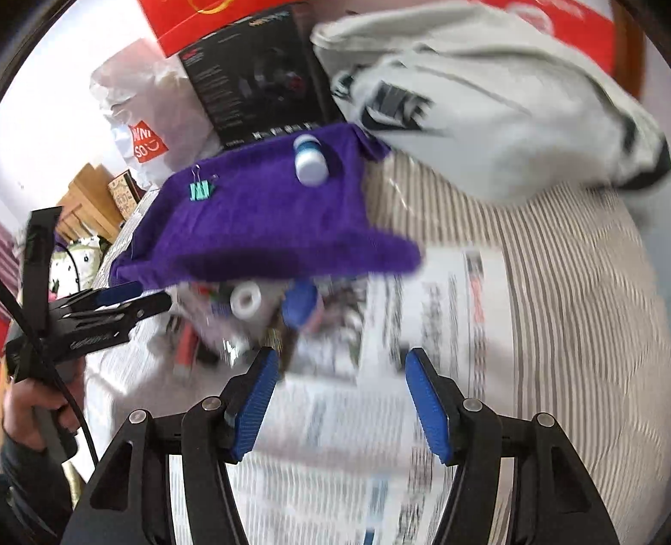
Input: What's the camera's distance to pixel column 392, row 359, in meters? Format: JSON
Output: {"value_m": 0.177}
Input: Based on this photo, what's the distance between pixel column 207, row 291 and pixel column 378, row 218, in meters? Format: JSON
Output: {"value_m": 0.173}
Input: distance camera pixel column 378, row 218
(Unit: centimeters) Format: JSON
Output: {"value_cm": 25.6}
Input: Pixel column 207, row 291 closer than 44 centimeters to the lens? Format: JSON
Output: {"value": true}
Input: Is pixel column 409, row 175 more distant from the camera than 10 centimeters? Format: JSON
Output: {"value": true}
